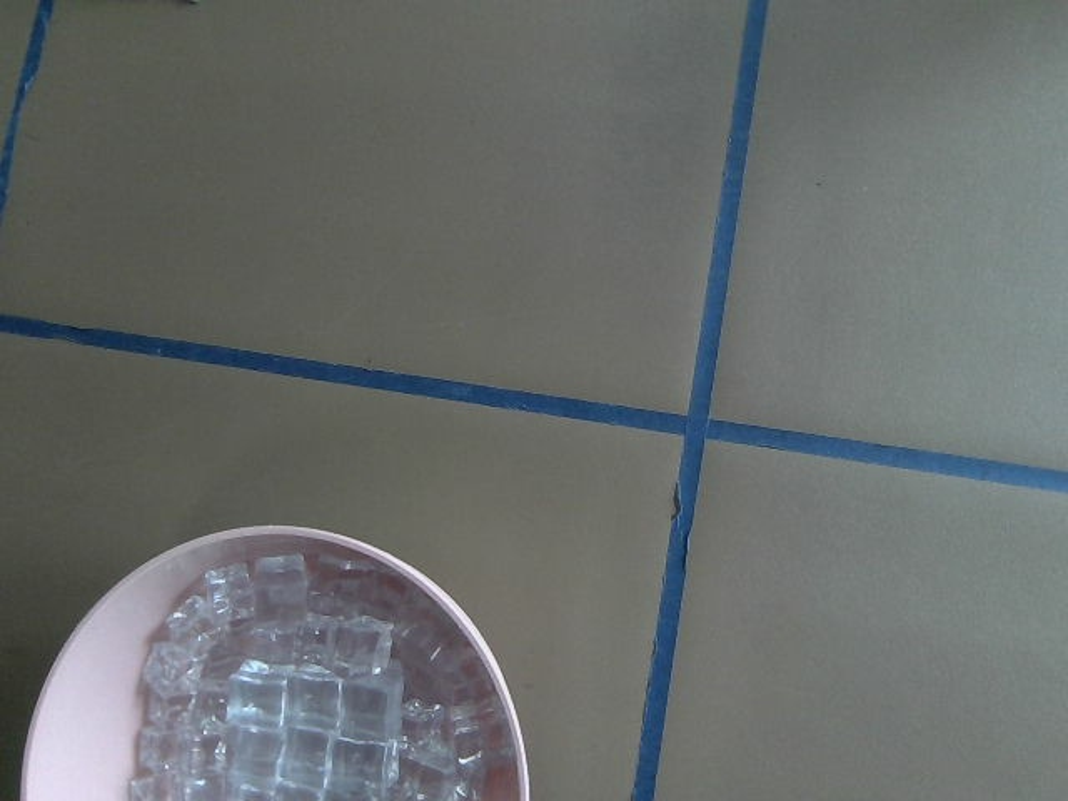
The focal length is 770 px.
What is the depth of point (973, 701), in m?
0.366
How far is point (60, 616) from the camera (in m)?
0.412
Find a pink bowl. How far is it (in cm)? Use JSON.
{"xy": [90, 705], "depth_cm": 33.2}
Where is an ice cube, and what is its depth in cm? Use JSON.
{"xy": [279, 583], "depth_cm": 35.0}
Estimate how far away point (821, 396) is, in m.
0.386
